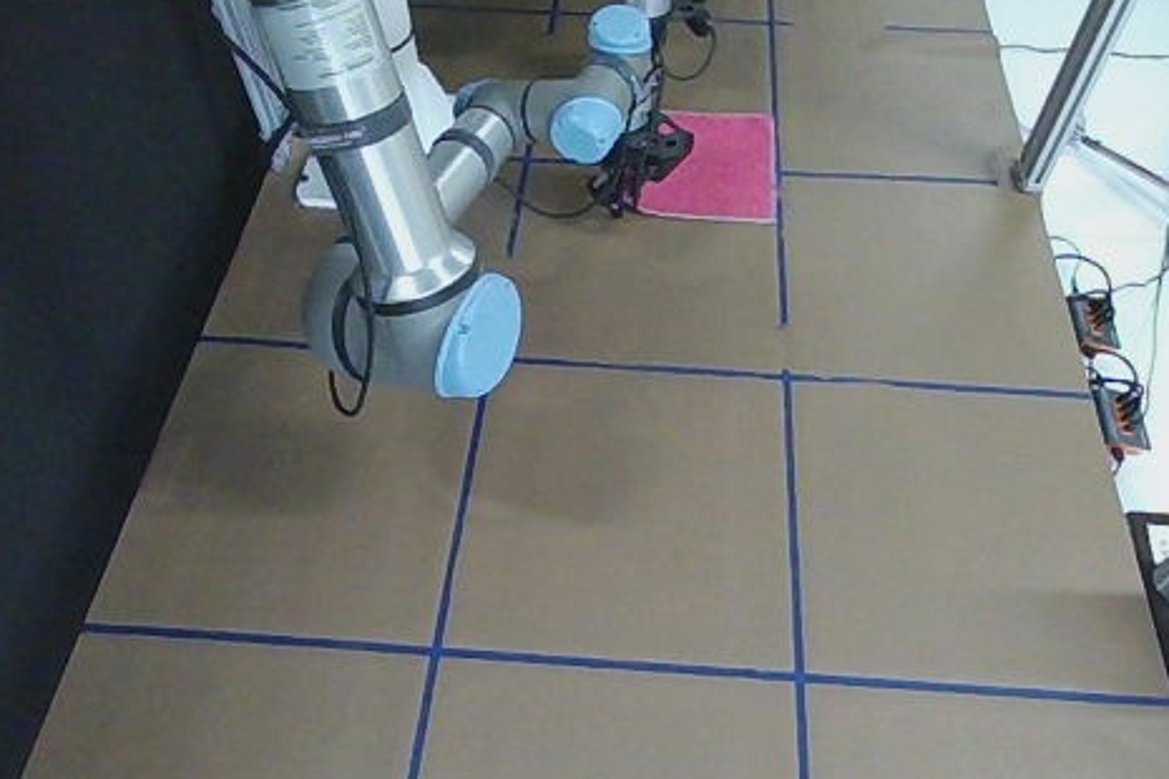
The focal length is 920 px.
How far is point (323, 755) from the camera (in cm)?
95.9
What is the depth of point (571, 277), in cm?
133.7
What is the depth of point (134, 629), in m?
1.033
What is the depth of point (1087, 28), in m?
1.231
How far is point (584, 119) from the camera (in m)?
1.068
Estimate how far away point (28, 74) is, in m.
0.986
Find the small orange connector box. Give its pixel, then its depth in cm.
(1092, 312), 137.9 cm
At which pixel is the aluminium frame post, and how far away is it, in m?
(1117, 23), 1.189 m
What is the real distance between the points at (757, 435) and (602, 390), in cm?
21.2
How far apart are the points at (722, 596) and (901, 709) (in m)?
0.222
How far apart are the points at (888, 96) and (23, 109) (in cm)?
126.5
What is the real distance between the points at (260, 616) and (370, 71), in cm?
64.0
